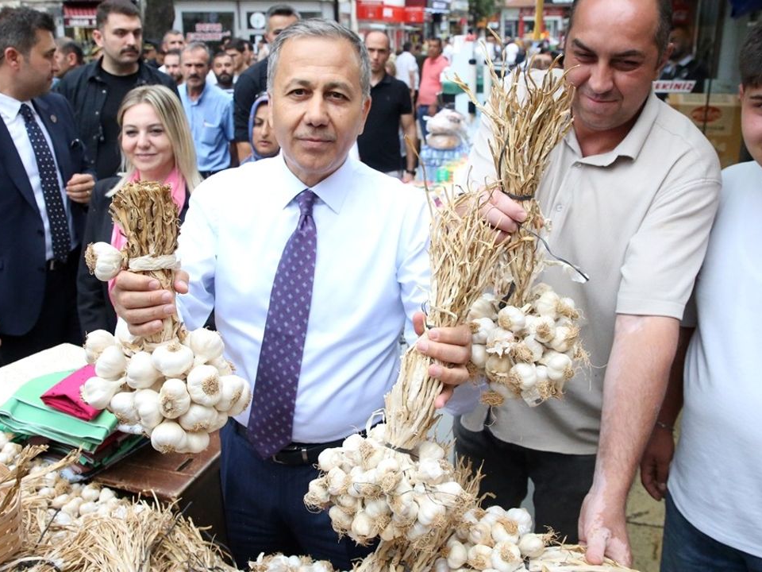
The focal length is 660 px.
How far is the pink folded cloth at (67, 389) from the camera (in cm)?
206.6
